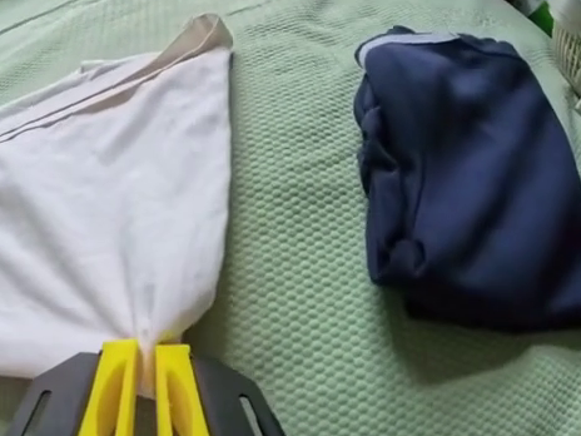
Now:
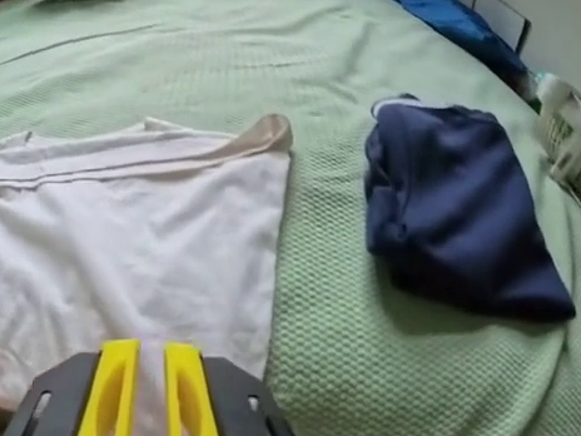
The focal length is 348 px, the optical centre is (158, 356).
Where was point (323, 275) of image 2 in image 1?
[313, 315]
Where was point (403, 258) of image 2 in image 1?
[423, 291]
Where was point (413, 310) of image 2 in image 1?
[438, 345]
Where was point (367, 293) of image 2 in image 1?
[374, 333]
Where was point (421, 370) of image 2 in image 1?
[444, 428]
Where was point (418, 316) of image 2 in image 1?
[445, 352]
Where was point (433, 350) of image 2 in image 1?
[461, 398]
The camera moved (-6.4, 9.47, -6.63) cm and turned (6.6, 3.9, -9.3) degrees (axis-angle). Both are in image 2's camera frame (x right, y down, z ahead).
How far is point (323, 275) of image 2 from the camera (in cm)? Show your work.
In image 1: (313, 315)
Lens distortion: too large to triangulate
Estimated depth: about 31.5 cm
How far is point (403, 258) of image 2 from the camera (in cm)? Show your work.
In image 1: (423, 291)
Lens distortion: too large to triangulate
Estimated depth: about 25.9 cm
